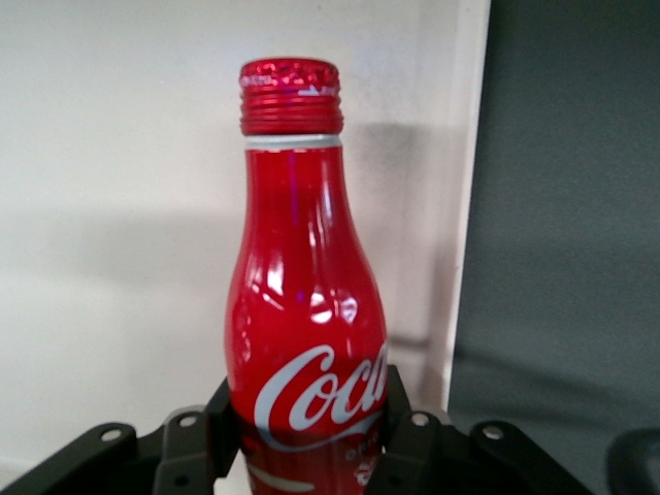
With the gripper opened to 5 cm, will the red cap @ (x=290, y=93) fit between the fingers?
Yes.
